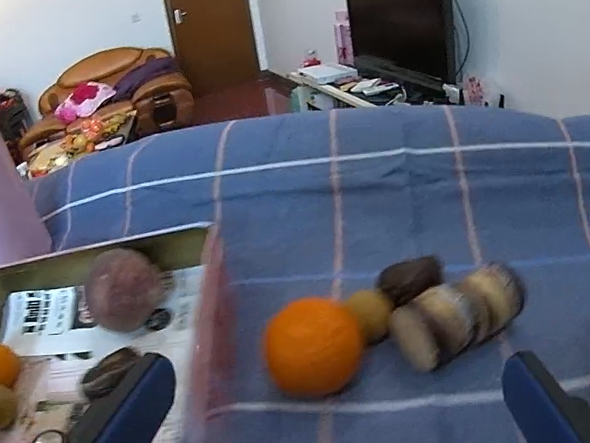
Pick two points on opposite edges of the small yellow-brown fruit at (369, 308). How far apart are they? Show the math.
Actual size: about 2.6 cm
Opposite edges: (359, 290), (385, 335)
Apparent size = sqrt((385 - 359)^2 + (335 - 290)^2) = 52 px
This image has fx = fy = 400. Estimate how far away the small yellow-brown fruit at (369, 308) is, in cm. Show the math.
Distance = focal length * actual size / apparent size = 400 * 2.6 / 52 = 20.0 cm
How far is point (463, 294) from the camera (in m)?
0.18
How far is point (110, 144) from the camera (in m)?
1.58
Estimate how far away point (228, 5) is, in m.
3.50
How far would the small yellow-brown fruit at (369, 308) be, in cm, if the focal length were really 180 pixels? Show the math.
Distance = focal length * actual size / apparent size = 180 * 2.6 / 52 = 9.0 cm
